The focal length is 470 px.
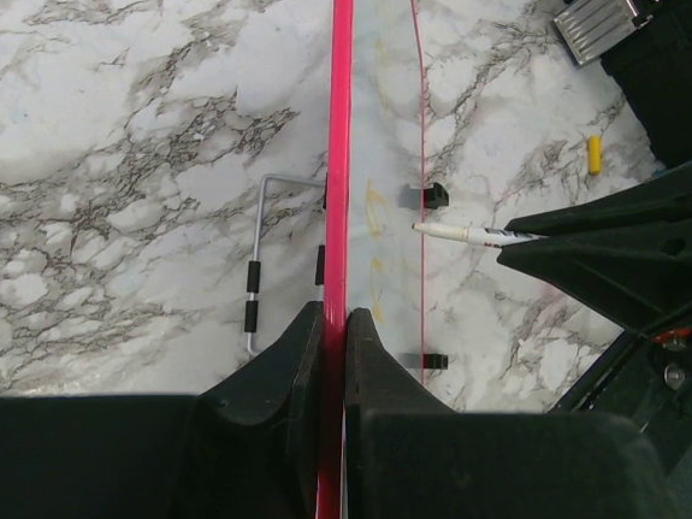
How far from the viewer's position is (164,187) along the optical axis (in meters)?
0.381

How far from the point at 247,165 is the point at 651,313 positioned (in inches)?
12.36

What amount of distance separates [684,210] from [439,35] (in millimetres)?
365

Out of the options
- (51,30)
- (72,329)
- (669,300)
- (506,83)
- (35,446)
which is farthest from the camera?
(506,83)

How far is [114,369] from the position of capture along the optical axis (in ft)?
1.153

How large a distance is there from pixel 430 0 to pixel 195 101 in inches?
10.81

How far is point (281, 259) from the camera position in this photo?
0.403 m

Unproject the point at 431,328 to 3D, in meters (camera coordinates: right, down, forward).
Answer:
(0.080, 0.064, 0.438)

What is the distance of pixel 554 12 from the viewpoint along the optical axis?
0.548 meters

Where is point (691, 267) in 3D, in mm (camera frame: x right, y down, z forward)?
(144, 4, 192)

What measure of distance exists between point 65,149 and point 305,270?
208 mm

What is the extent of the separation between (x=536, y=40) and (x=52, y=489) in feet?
2.020

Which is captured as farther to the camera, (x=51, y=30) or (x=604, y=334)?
(x=604, y=334)

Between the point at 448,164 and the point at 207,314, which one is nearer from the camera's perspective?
the point at 207,314

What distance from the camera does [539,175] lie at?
50.6 centimetres

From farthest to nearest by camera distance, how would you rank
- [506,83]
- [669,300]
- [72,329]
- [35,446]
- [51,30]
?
[506,83], [51,30], [72,329], [669,300], [35,446]

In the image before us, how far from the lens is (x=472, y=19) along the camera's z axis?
1.667ft

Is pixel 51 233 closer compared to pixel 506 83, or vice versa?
pixel 51 233

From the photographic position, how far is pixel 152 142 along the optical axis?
0.383 meters

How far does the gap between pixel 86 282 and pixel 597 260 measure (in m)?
0.341

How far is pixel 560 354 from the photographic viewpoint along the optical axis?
48.0 centimetres

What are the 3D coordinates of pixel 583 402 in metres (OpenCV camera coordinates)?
(0.246, 0.149, 0.482)

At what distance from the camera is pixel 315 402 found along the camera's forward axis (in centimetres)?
7.5
